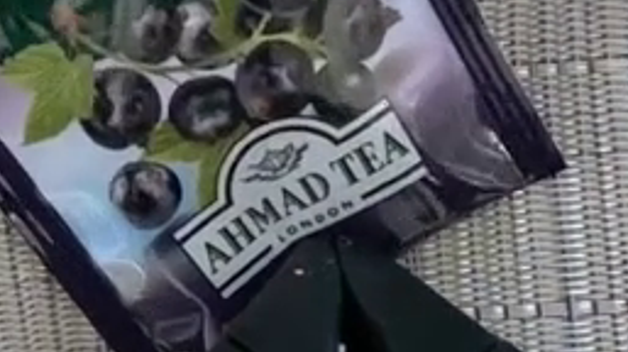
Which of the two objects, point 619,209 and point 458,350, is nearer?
point 458,350

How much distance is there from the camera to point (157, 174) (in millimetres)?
90

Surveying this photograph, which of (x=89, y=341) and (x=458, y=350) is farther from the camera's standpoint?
(x=89, y=341)

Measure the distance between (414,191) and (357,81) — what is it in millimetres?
14

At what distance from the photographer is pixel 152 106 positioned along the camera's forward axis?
0.290 ft

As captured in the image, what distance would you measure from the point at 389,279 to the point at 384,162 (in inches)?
0.52

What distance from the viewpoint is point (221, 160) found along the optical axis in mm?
90

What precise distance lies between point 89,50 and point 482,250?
0.170 ft

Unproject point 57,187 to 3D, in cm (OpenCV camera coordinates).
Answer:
(-3.0, 0.1, 9.0)

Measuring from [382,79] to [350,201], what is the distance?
0.048 ft

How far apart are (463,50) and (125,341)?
5.2 centimetres

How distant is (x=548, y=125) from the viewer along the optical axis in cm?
9.8

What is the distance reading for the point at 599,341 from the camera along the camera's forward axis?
98 millimetres

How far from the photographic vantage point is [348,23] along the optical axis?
0.09m

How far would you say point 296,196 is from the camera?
9.2 centimetres

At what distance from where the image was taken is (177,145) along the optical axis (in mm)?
90

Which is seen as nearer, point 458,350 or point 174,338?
point 458,350

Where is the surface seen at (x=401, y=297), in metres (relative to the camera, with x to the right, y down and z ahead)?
(0.009, 0.013, 0.086)

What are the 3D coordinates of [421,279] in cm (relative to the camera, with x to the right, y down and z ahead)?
(1.2, 1.2, 9.2)

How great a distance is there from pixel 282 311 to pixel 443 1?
3.9 cm

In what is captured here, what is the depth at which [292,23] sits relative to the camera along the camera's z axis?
0.09m
